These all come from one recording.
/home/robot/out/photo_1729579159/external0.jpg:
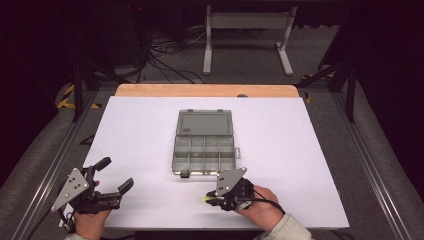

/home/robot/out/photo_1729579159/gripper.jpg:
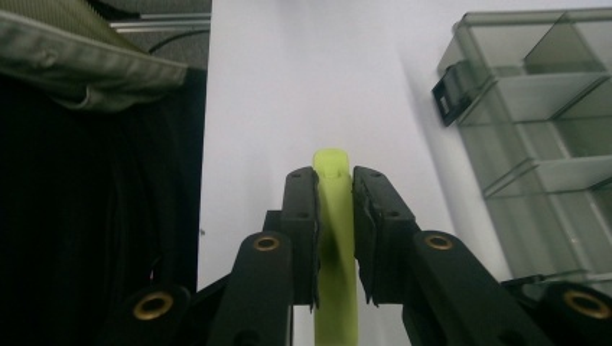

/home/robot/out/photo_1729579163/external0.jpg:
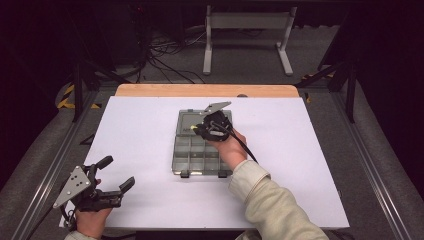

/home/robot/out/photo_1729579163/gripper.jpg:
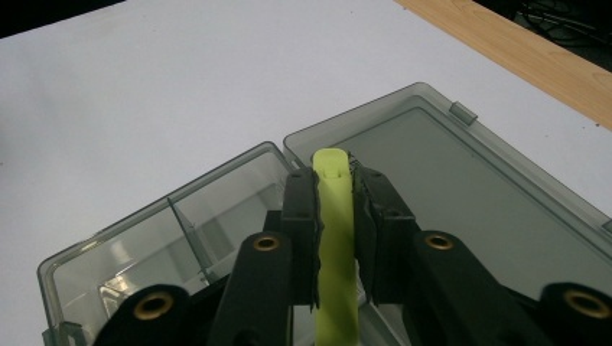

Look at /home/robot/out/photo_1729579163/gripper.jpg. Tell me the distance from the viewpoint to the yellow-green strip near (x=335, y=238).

Approx. 8.7 cm.

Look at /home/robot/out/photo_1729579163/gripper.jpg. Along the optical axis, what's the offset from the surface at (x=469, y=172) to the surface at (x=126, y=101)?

Approx. 5.4 cm.

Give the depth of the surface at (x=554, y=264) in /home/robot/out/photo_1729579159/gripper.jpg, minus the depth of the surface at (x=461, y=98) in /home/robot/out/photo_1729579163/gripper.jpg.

-12.7 cm.

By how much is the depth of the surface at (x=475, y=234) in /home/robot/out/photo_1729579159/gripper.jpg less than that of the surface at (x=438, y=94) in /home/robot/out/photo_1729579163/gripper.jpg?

7.8 cm.

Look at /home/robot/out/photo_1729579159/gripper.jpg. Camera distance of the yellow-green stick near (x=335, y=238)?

Approx. 8.9 cm.

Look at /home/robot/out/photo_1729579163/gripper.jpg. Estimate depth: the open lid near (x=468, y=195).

Approx. 20.2 cm.

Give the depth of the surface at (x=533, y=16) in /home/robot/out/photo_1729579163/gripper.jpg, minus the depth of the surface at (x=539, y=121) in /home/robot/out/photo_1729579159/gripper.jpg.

127.6 cm.

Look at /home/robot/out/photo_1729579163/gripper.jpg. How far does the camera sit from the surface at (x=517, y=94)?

Approx. 25.6 cm.

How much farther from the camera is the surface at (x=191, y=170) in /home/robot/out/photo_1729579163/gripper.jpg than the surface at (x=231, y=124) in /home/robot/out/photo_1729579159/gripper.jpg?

3.6 cm.

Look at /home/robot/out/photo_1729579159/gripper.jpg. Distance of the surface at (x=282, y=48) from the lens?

Approx. 21.8 cm.

